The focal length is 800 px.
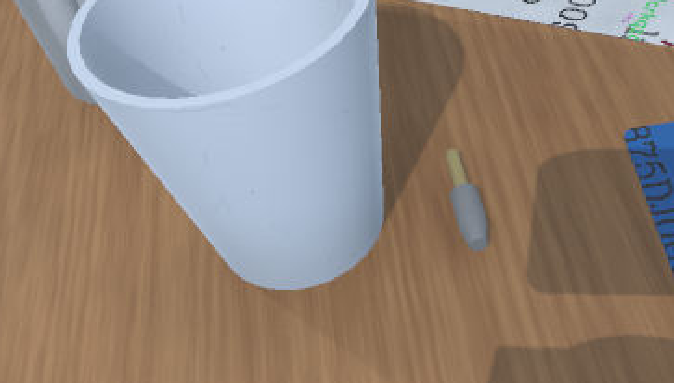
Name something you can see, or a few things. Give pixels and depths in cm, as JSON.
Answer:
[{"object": "cup", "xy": [272, 136], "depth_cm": 17.5}, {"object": "plug", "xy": [466, 205], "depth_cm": 22.3}]

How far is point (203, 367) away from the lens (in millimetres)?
214

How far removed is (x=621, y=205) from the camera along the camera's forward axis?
0.728 feet

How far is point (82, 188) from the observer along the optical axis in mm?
276

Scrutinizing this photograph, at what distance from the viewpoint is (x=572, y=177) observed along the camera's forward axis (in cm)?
23.3

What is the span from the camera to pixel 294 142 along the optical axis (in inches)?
7.05

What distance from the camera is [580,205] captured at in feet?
0.739
